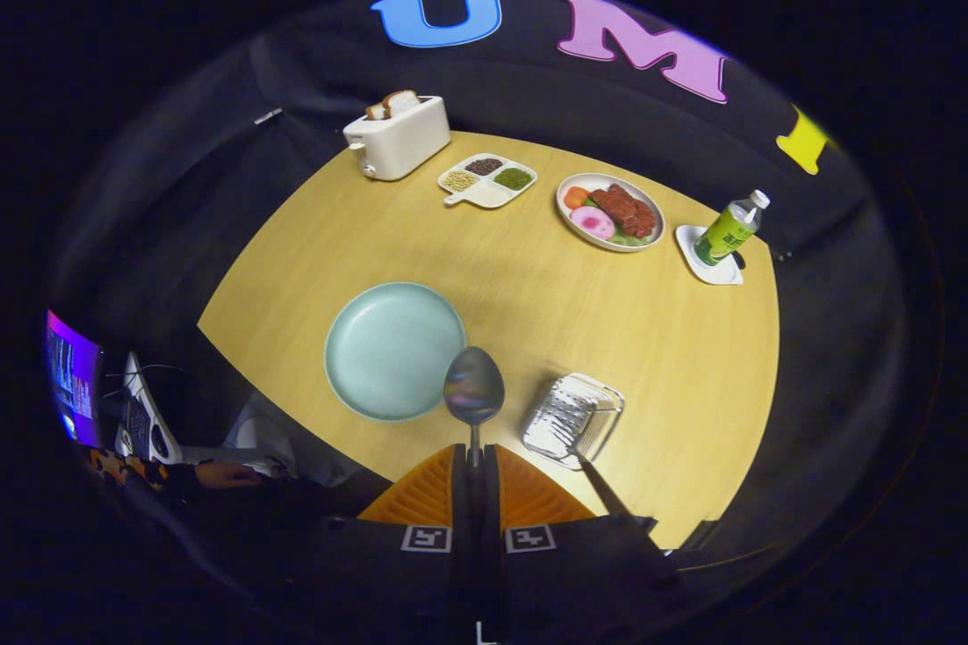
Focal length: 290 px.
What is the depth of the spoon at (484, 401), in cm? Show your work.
Real size ≈ 3.2 cm
Opposite edges: (452, 415), (503, 393)
Size in the image = sqrt((503 - 452)^2 + (415 - 393)^2) = 56 px
Depth = focal length * real size / size in the image = 290 * 3.2 / 56 = 16.6 cm
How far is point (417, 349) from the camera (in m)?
0.396
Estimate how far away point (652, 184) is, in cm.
48.0
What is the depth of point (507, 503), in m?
0.086
